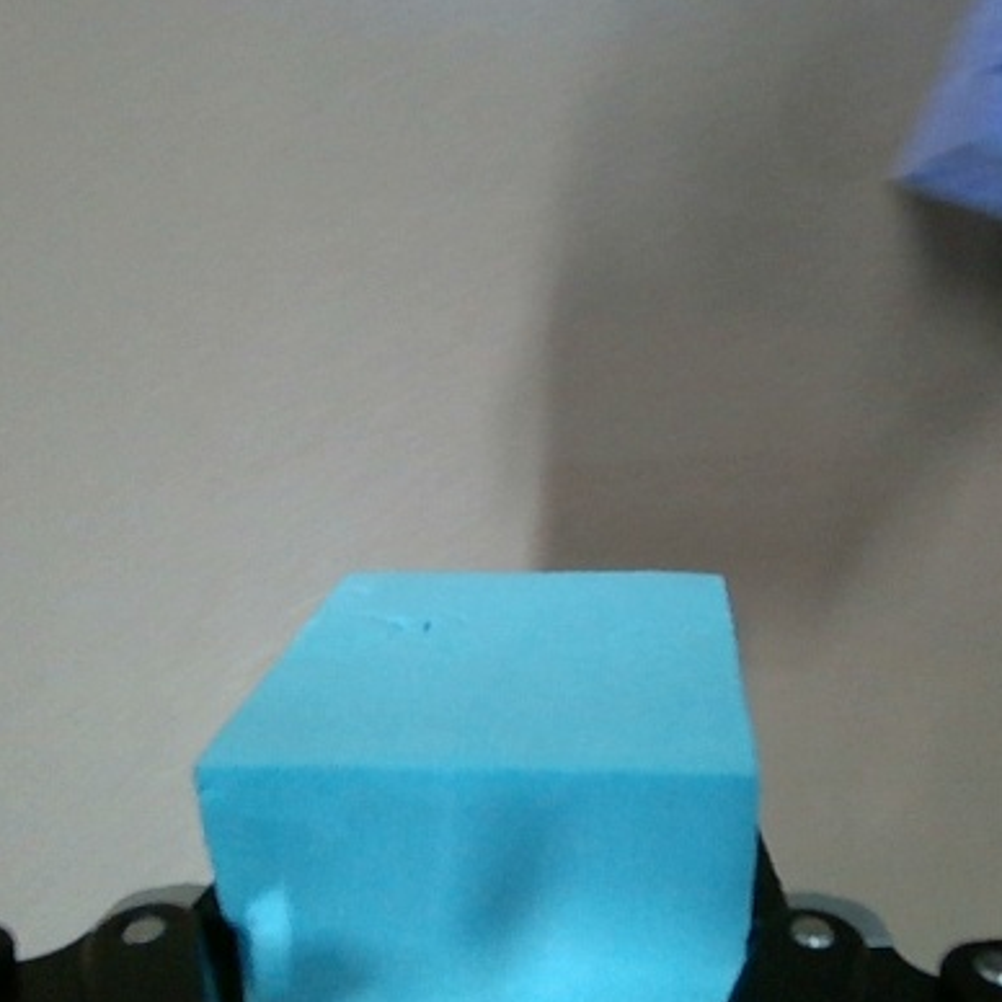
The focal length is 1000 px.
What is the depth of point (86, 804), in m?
0.247
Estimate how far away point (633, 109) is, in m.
0.192
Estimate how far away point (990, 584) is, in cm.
21.0
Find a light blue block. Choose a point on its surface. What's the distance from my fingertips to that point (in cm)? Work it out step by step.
Where the fingertips would meet: pixel (518, 864), depth ≈ 16.4 cm
Light blue block: pixel (479, 804), depth ≈ 10.4 cm
Ahead = object depth - fingertip depth = 10.4 - 16.4 = -6.0 cm
Right of the fingertips ≈ 0.0 cm
Down from the fingertips ≈ -2.9 cm
Distance = sqrt(ahead^2 + right^2 + down^2) = sqrt((-6.0)^2 + 0.0^2 + (-2.9)^2) = 6.7 cm
